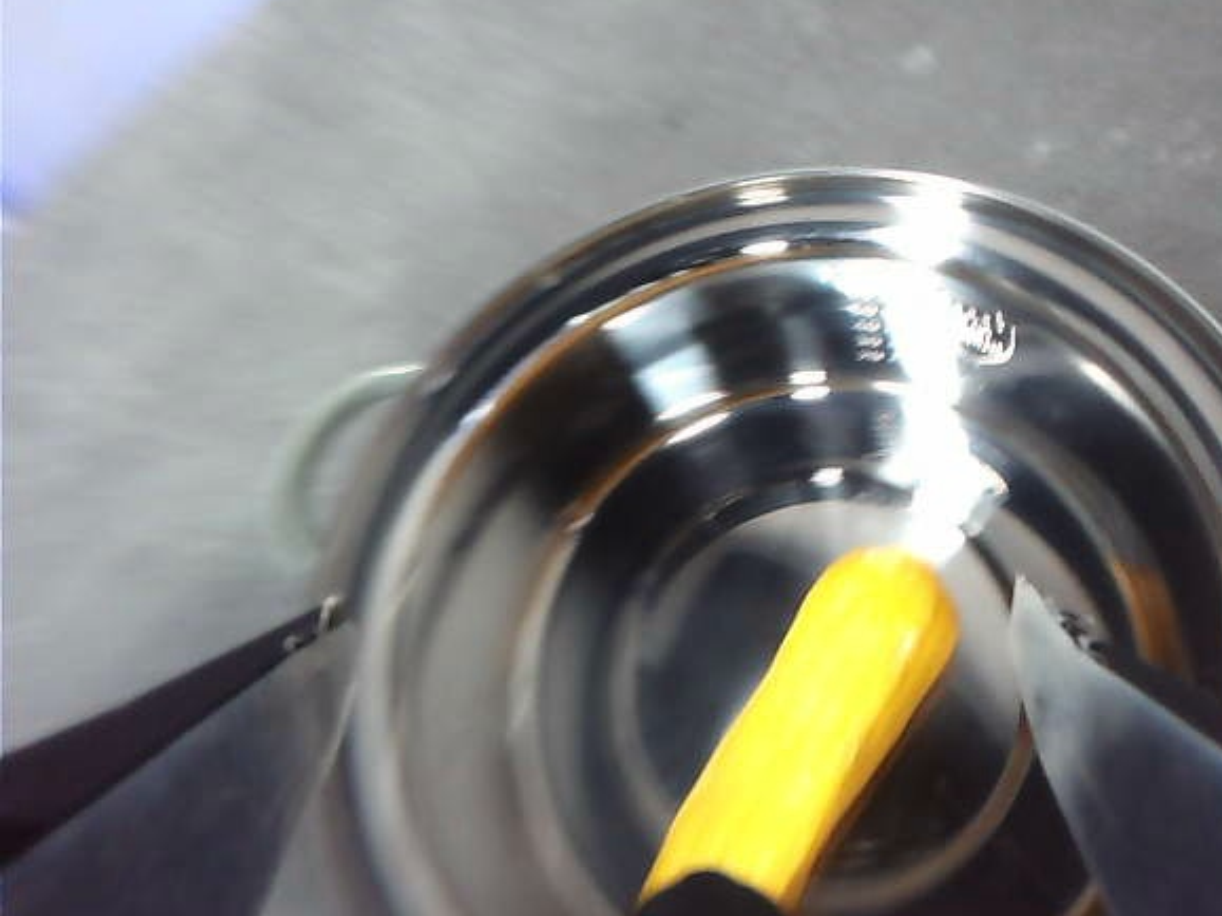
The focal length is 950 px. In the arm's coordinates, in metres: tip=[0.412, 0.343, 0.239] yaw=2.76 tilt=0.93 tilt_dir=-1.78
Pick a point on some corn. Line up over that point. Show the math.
Corn: pixel (813, 727)
Where the gripper would land: (798, 795)
Error right in the picture: about 0.005 m
Error up in the picture: about 0.016 m
Picture right, in the arm's axes = (cos(yaw), sin(yaw)) = (cos(2.76), sin(2.76)) = (-0.928, 0.372)
Picture up, in the arm's axes = (-sin(yaw), cos(yaw)) = (-0.372, -0.928)
Move = error right * picture right + error up * picture up = 0.005 * (-0.928, 0.372) + 0.016 * (-0.372, -0.928) = (-0.011, -0.013) m
New position = tip + move = (0.412, 0.343) + (-0.011, -0.013) = (0.401, 0.330) m
Distance to move = sqrt((-0.011)^2 + (-0.013)^2) = 0.017 m
Lined up to begin with (within 0.02 m)? 0.017 < 0.02, so yes
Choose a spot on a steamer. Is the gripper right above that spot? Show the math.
Steamer: pixel (718, 551)
Where the gripper would land: (798, 795)
Error right in the picture: about -0.029 m
Error up in the picture: about 0.090 m
Picture right, in the arm's axes = (cos(yaw), sin(yaw)) = (cos(2.76), sin(2.76)) = (-0.928, 0.372)
Picture up, in the arm's axes = (-sin(yaw), cos(yaw)) = (-0.372, -0.928)
Move = error right * picture right + error up * picture up = -0.029 * (-0.928, 0.372) + 0.090 * (-0.372, -0.928) = (-0.007, -0.094) m
New position = tip + move = (0.412, 0.343) + (-0.007, -0.094) = (0.405, 0.249) m
Distance to move = sqrt((-0.007)^2 + (-0.094)^2) = 0.094 m
Lined up (within 0.02 m)? 0.094 >= 0.02, so no
